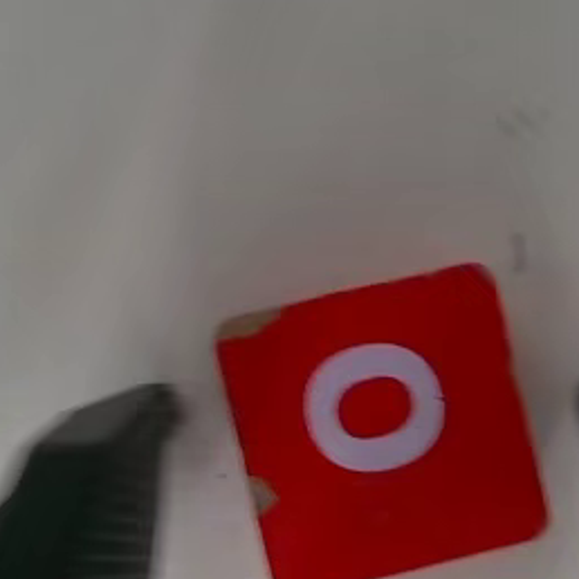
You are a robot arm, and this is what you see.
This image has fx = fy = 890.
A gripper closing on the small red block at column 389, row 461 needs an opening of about 1.2in.
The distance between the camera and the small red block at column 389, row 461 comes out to 3.9in.
